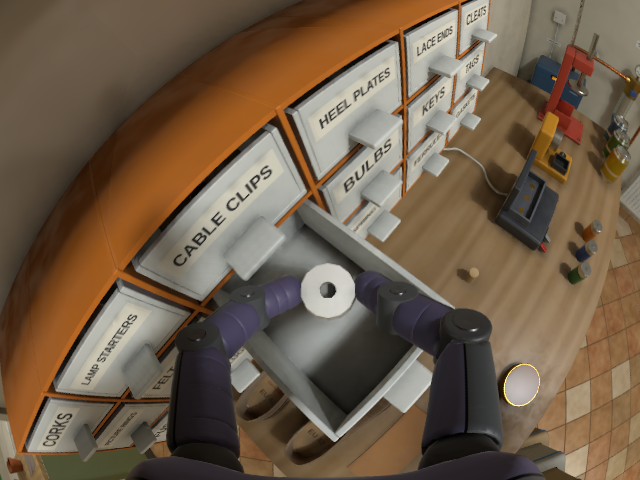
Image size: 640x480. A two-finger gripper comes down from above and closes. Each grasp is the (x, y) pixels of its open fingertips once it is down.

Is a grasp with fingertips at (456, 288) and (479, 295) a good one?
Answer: No

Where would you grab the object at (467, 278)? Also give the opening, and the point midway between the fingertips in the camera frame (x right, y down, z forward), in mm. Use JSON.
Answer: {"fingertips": [[462, 270], [477, 284]], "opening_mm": 42, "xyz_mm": [299, 76, 480]}

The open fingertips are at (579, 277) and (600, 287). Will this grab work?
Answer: No

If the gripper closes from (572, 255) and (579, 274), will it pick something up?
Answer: No

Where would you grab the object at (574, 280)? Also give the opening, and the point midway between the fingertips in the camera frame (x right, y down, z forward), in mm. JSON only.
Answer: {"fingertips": [[573, 262], [583, 284]], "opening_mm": 54, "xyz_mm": [555, 72, 389]}

